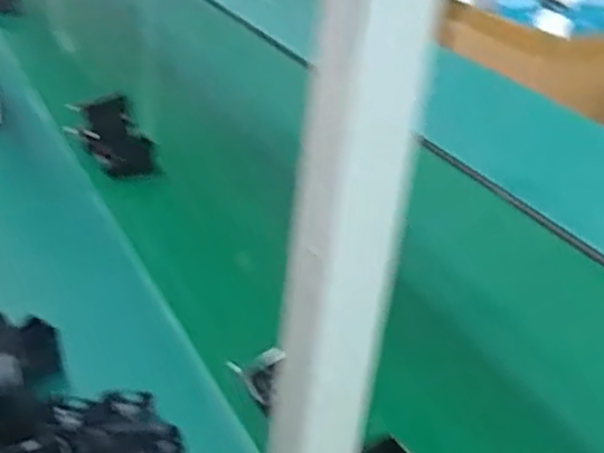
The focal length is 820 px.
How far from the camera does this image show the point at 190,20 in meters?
1.96

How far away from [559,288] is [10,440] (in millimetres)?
596

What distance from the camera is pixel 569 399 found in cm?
86.3

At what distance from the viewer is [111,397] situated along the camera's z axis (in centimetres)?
64.3

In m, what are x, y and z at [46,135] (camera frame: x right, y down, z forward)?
(-0.327, -0.115, 1.035)

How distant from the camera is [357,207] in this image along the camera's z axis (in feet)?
1.35

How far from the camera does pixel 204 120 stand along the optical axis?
1.98 meters

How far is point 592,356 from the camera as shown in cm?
87.1

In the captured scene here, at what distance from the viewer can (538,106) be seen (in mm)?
1335

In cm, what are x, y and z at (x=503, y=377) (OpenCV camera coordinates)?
(21.5, 16.2, 87.8)

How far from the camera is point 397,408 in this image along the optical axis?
0.89 meters

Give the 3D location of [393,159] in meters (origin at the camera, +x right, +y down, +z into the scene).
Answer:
(0.044, -0.033, 0.402)

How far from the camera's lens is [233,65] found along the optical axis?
1.92 m

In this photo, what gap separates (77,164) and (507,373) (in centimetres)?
57.4

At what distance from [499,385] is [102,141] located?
557mm

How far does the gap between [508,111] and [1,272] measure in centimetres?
79.3
